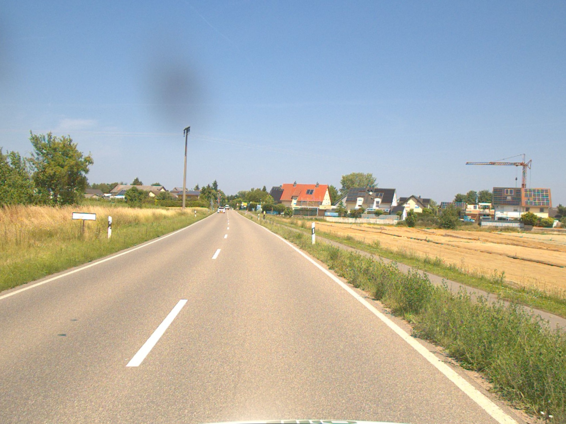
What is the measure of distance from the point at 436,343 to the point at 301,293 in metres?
4.03

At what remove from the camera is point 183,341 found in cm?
653

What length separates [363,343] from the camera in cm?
661

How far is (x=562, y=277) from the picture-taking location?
24657 mm

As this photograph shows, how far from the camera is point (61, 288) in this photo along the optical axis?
1062 cm

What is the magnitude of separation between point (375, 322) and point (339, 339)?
4.16 feet

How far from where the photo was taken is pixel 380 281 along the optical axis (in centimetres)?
1004

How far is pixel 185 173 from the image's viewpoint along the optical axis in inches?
3109

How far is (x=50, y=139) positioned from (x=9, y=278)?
109ft

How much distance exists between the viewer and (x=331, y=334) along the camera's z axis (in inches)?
280

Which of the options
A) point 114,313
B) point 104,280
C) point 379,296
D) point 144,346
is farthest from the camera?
point 104,280

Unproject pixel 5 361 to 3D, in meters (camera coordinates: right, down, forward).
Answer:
(-2.73, 1.41, 5.64)

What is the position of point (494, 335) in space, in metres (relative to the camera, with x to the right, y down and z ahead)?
(2.16, 1.20, 5.85)

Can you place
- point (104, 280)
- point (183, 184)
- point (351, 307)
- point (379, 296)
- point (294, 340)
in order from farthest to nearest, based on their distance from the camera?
point (183, 184)
point (104, 280)
point (379, 296)
point (351, 307)
point (294, 340)

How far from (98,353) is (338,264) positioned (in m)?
9.69

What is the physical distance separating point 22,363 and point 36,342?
2.83 feet

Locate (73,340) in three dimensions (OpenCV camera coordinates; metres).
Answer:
(-2.39, 1.40, 6.52)

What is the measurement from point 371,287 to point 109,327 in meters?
5.44

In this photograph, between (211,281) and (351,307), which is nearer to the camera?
(351,307)

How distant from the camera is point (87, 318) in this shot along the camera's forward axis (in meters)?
7.85

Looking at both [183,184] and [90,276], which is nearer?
[90,276]

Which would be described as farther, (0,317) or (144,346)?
(0,317)

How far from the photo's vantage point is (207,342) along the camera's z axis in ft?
21.6
